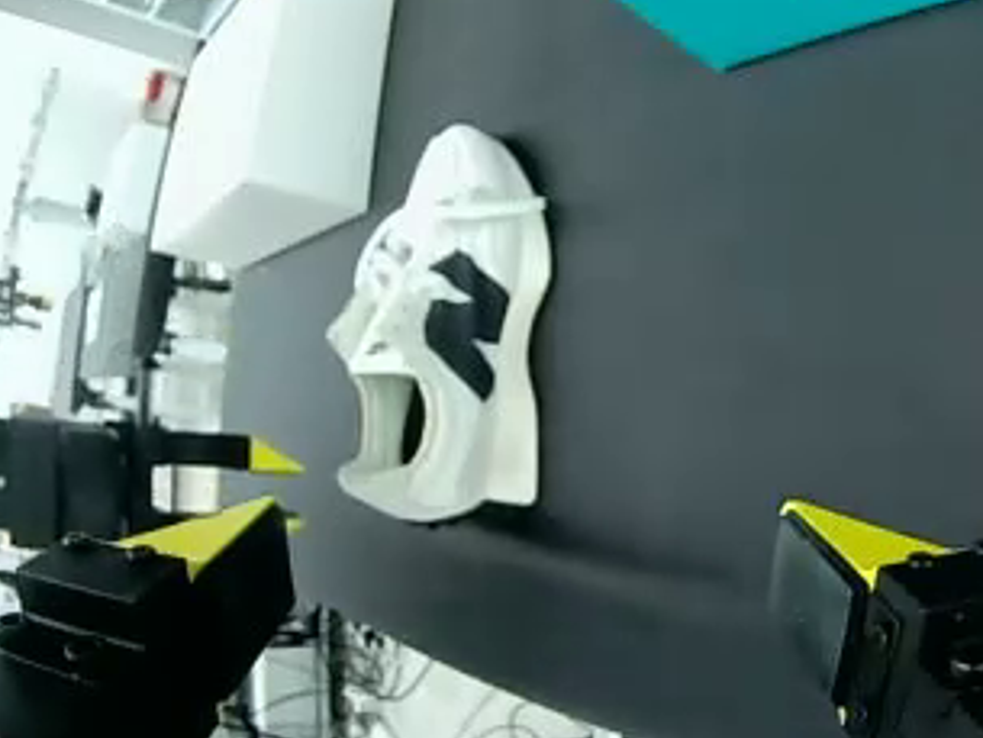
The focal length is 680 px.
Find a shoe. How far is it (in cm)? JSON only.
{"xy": [427, 336], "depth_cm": 42.7}
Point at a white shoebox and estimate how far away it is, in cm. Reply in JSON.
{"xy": [269, 156], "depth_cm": 60.7}
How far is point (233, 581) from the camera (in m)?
0.086
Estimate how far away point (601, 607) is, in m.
0.385
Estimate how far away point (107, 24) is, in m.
4.046
